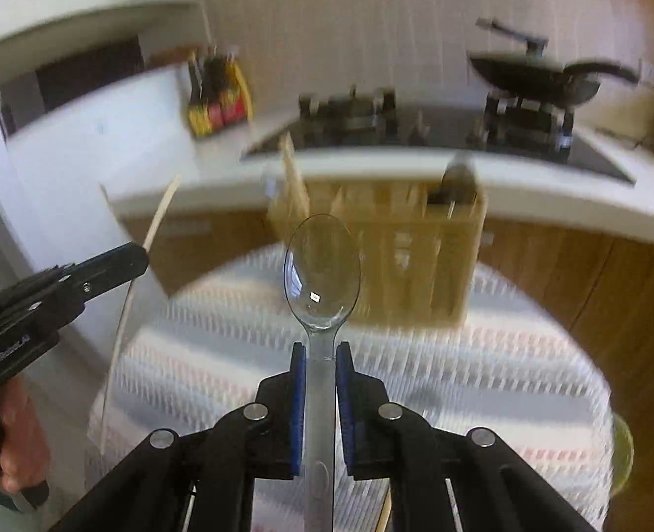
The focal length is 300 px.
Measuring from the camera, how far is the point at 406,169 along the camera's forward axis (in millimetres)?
363

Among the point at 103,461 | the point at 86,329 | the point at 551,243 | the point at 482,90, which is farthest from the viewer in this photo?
the point at 482,90

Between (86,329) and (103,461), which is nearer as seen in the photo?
(103,461)

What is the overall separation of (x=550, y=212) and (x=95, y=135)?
2.855 ft

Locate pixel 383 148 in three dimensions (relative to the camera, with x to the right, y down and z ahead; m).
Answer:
(0.087, -0.181, 0.435)

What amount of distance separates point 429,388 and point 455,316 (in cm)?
7.9

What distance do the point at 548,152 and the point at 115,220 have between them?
90.4 cm

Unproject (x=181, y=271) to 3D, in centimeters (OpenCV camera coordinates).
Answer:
(-34.8, 1.0, 66.4)

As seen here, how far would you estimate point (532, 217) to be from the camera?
33.5cm

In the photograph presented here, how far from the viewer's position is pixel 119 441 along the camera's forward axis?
24.7cm

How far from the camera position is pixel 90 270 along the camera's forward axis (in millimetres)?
122

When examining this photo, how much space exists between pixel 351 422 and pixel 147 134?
0.841m

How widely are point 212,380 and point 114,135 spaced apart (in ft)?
2.083

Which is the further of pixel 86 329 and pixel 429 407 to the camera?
pixel 86 329

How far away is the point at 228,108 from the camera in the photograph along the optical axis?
782mm

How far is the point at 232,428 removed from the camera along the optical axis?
0.224 feet

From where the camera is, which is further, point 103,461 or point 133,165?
point 133,165

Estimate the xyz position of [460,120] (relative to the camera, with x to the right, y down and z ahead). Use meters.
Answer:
(0.283, -0.314, 0.546)

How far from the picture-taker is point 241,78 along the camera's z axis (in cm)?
81.7

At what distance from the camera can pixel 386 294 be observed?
0.932 feet

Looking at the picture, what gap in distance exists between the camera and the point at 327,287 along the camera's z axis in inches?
5.56

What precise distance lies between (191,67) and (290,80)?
1.059 feet

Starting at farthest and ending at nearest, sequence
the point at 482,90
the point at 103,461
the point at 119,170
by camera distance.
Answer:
1. the point at 482,90
2. the point at 119,170
3. the point at 103,461
